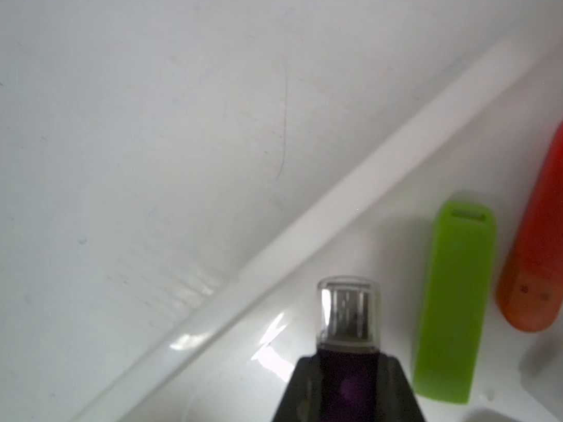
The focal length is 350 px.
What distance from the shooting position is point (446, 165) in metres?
0.104

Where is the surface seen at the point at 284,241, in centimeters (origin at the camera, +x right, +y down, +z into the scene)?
(0.2, 0.9, 12.1)

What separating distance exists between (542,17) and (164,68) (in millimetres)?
121

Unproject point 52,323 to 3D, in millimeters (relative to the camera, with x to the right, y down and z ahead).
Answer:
(-82, 37, 148)

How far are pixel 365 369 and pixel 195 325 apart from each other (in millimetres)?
69

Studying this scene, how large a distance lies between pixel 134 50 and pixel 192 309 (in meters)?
0.085

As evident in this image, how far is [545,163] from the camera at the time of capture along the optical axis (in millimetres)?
93

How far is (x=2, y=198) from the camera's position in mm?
145

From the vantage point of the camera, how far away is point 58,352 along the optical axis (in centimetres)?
14.9

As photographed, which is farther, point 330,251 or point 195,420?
point 195,420

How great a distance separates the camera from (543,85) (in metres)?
0.093

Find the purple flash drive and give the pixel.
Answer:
(348, 374)

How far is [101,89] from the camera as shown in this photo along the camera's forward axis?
128mm

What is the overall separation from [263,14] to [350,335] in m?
0.093

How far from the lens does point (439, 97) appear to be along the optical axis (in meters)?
0.100

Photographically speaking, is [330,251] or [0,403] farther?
[0,403]

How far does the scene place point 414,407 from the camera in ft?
0.246

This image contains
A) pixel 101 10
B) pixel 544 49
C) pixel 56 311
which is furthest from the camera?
pixel 56 311

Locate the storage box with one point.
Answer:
[379, 163]
